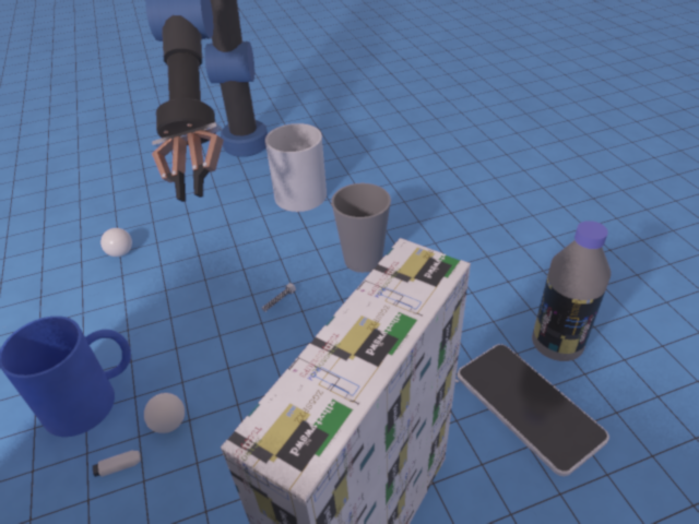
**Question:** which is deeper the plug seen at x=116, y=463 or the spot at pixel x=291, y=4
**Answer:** the spot at pixel x=291, y=4

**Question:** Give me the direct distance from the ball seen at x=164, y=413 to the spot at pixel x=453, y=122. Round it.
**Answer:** around 0.77 m

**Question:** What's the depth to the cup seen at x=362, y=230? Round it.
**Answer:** around 0.76 m

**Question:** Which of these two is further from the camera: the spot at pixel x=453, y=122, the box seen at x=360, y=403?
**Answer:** the spot at pixel x=453, y=122

